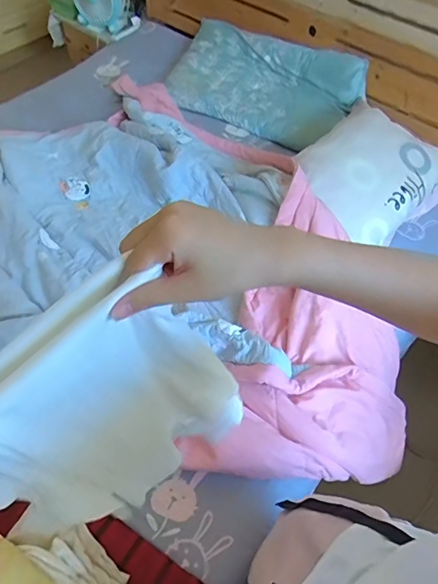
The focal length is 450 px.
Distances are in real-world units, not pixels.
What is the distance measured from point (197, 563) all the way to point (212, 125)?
4.088 ft

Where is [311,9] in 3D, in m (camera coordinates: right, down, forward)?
(0.286, -0.869, 1.377)

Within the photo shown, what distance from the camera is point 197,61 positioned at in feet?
5.059

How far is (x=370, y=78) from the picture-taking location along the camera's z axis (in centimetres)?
146.1

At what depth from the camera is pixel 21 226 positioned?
3.680 feet

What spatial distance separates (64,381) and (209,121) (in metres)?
1.334

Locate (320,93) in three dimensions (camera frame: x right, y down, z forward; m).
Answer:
(0.333, -0.648, 1.464)

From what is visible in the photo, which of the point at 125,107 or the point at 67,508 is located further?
the point at 125,107

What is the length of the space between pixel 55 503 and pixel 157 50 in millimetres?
1654

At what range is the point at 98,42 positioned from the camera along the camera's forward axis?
1.792 meters

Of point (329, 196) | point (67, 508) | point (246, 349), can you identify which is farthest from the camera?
point (329, 196)

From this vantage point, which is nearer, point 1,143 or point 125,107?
point 1,143

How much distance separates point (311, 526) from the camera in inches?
23.91

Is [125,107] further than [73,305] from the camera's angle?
Yes

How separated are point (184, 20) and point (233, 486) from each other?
5.163 ft

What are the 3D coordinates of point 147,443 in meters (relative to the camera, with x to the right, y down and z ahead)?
(-0.066, 0.139, 0.410)

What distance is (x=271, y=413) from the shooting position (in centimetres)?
93.1

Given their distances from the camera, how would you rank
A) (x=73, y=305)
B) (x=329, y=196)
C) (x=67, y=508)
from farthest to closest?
(x=329, y=196) > (x=67, y=508) > (x=73, y=305)

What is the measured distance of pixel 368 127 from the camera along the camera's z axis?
127.8 centimetres

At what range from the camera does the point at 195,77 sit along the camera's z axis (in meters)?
1.524

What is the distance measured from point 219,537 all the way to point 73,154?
1.067 m

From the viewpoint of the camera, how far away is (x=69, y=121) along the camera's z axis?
1.568 m

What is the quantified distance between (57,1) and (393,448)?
1950 millimetres
